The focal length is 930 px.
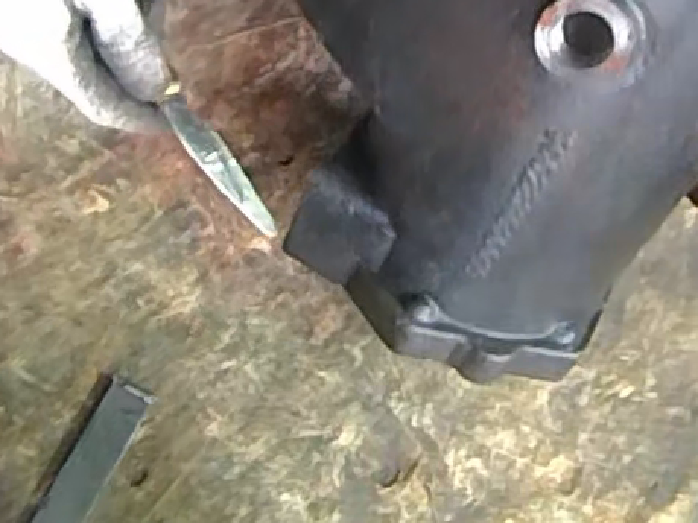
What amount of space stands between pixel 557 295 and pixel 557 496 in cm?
16.0

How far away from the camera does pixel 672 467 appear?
0.621 meters

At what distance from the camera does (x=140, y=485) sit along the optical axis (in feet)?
1.845

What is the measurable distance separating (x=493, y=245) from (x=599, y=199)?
5.6 centimetres

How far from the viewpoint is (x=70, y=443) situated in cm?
56.1

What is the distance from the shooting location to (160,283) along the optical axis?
60.1cm

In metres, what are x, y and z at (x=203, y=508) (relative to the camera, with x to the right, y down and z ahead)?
(-0.091, 0.152, 0.563)

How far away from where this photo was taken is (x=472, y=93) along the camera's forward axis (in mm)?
439

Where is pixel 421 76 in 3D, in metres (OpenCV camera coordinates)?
(0.034, -0.088, 0.450)

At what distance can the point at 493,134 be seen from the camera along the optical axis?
44.4 cm

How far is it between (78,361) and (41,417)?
41 millimetres

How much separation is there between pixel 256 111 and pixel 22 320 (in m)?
0.216

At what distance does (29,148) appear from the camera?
606mm

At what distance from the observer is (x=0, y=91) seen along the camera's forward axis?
614 millimetres

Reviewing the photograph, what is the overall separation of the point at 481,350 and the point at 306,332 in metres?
0.133

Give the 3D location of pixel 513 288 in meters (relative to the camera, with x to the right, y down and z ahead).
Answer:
(0.085, 0.014, 0.503)

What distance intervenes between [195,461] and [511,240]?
24.3 cm

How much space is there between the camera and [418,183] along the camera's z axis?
48.1cm

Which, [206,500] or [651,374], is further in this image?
[651,374]
